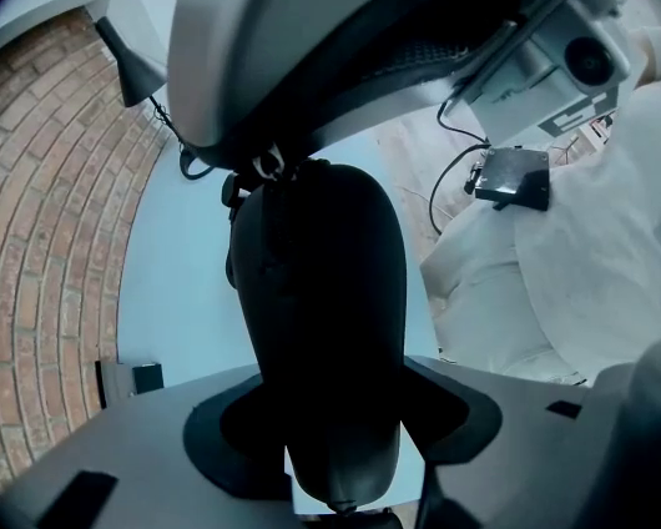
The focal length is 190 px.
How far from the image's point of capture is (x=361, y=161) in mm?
452

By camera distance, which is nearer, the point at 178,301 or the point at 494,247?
the point at 494,247

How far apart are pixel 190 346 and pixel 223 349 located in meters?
0.09

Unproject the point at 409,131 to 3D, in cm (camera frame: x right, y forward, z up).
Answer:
(69.4, 140.8, 120.7)

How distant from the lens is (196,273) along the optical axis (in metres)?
0.39

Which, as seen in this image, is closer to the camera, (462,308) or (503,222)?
(503,222)

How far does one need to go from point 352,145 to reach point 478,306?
0.48 metres

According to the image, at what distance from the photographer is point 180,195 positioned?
46.7cm

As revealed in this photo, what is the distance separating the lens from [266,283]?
0.07 metres

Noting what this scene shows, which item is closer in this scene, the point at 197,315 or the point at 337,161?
the point at 197,315

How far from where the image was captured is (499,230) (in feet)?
0.63

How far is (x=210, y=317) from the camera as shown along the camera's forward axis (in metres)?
0.36

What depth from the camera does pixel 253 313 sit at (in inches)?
3.06

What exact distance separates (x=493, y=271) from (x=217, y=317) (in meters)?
0.50

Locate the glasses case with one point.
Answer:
(318, 307)

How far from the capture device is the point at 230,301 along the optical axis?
0.37 m

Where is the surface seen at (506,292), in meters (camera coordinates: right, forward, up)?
(0.223, 0.181, -0.036)

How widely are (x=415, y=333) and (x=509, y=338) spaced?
6.74 inches
